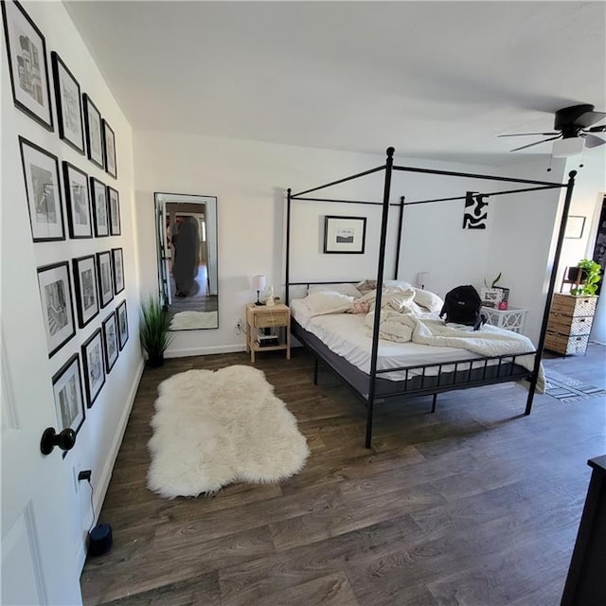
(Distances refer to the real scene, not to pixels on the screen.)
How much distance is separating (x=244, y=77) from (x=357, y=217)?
2.44 metres

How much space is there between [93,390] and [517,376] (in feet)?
10.3

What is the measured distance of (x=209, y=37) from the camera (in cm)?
179

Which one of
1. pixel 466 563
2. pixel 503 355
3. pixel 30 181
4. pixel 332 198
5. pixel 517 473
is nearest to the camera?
pixel 30 181

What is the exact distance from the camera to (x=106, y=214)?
7.47 ft

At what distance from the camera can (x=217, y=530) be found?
1.73 metres

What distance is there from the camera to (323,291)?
4.10 meters

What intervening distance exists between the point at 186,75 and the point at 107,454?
252 centimetres

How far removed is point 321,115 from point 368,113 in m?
0.41

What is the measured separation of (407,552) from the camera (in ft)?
5.38

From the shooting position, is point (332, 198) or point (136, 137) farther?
point (332, 198)

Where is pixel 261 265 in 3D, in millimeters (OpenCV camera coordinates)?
(-515, -468, 4113)

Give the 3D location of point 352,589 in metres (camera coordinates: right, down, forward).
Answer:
(0.22, 1.27, 1.46)

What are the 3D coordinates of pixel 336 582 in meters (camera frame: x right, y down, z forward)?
(0.15, 1.26, 1.48)

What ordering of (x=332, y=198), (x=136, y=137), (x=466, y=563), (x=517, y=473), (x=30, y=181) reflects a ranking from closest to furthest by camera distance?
(x=30, y=181) < (x=466, y=563) < (x=517, y=473) < (x=136, y=137) < (x=332, y=198)

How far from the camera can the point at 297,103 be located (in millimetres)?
2637

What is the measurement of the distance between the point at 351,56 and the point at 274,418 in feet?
8.48

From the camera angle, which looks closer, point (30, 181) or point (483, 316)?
point (30, 181)

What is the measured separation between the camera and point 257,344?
13.1 feet

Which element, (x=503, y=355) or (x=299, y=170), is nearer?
(x=503, y=355)

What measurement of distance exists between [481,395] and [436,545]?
6.52ft

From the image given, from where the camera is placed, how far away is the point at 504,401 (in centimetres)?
318

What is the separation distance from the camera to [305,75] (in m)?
2.17
